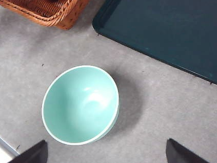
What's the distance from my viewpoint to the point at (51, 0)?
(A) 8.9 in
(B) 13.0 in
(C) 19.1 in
C
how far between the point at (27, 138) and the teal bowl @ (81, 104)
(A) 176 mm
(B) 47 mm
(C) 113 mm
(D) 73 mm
C
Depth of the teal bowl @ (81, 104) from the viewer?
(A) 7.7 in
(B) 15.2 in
B
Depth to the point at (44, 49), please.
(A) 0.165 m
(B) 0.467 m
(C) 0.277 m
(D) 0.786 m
B
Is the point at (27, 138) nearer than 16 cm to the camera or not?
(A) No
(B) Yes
A
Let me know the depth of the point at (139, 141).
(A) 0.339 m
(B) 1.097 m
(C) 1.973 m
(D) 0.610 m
A
